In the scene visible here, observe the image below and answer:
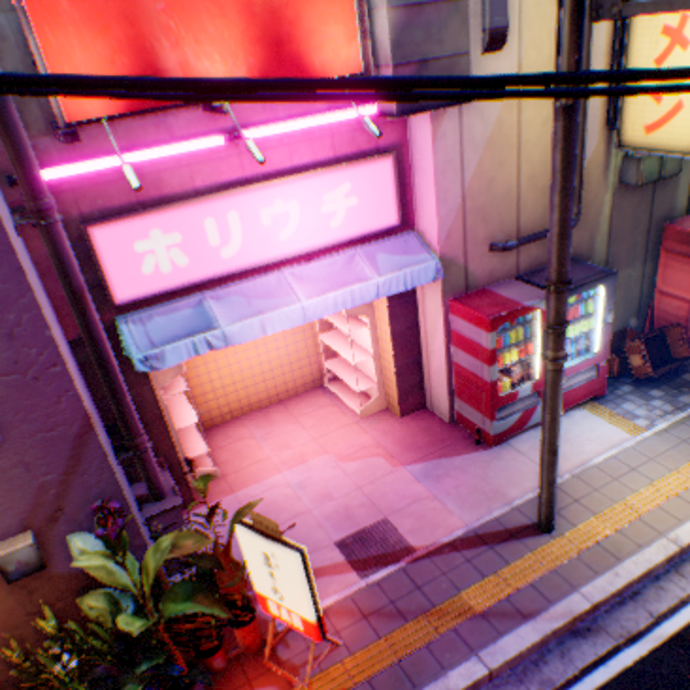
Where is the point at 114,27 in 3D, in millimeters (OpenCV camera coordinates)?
(-1922, -2630, 5567)

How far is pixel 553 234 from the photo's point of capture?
17.9 feet

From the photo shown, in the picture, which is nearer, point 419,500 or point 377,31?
point 377,31

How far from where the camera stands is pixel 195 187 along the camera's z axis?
7.03m

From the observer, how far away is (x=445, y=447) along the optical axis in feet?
28.9

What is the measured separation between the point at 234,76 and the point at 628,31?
518 centimetres

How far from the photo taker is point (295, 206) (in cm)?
750

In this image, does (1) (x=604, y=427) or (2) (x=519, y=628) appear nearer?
(2) (x=519, y=628)

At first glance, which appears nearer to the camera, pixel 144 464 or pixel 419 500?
pixel 144 464

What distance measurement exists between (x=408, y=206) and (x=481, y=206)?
0.98m

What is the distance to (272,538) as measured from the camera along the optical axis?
525 cm

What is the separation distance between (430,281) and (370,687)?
16.3ft

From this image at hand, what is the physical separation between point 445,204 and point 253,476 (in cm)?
469

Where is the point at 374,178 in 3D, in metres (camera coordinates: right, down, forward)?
(0.40, -2.04, 7.85)

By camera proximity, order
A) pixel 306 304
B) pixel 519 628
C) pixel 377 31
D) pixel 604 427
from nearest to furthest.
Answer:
pixel 519 628 → pixel 377 31 → pixel 306 304 → pixel 604 427

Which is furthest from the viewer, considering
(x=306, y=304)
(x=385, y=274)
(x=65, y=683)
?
(x=385, y=274)

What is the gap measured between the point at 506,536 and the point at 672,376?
470 cm

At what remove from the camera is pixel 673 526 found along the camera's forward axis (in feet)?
22.2

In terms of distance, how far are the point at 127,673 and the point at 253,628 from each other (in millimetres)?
1440

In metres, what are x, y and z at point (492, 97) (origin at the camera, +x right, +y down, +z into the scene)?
(0.63, -1.02, 2.64)

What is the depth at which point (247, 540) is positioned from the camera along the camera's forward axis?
214 inches

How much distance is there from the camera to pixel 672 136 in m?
7.75

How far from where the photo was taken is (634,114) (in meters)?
8.16
